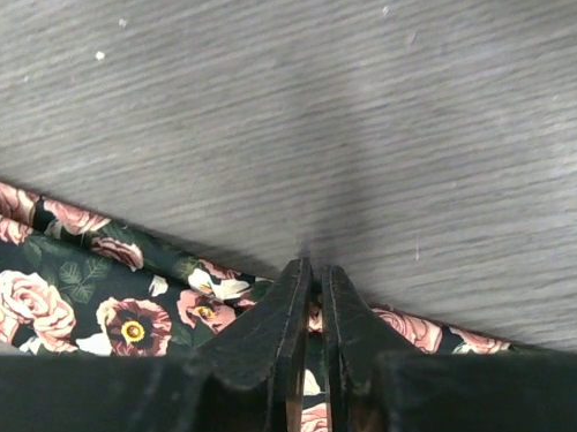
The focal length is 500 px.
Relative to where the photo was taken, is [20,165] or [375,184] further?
[20,165]

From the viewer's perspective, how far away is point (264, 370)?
0.074 meters

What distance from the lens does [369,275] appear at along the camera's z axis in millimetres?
148

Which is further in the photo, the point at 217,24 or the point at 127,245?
the point at 127,245

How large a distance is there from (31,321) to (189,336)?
55 mm

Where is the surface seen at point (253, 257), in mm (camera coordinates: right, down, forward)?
(-10, 13, 154)

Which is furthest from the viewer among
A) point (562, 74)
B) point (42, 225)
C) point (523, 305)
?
point (42, 225)

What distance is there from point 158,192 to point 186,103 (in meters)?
0.029

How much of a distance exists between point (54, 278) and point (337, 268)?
0.300ft

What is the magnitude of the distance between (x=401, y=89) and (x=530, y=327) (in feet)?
0.264

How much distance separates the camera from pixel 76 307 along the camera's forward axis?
0.166 metres

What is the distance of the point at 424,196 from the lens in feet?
0.448

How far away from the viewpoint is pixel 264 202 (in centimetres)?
14.7

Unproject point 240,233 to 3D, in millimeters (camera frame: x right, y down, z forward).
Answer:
(-14, 5, 152)

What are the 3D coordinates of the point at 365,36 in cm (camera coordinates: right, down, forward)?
(2.0, -4.6, 12.6)

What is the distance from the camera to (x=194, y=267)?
15.5 cm

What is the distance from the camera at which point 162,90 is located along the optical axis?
0.466ft

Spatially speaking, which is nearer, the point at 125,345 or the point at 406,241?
the point at 406,241

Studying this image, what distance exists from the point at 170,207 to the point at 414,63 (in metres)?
0.082

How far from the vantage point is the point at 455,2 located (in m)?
0.119

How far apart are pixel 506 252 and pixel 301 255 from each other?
5.9 cm

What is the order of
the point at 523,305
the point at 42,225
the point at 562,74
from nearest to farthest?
the point at 562,74
the point at 523,305
the point at 42,225

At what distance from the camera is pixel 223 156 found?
0.475 ft
